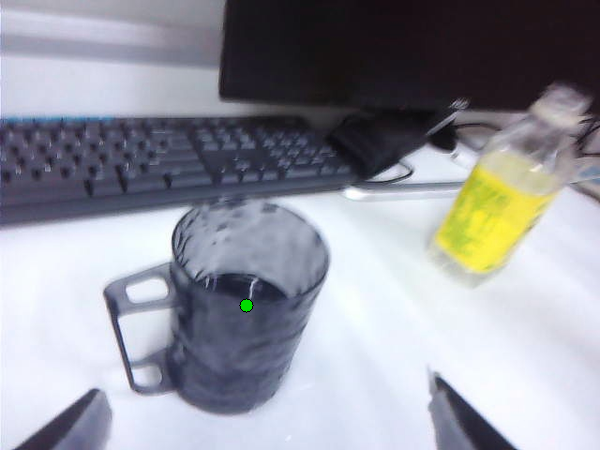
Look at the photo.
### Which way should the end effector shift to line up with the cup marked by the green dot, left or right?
left

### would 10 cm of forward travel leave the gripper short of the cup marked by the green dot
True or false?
False.

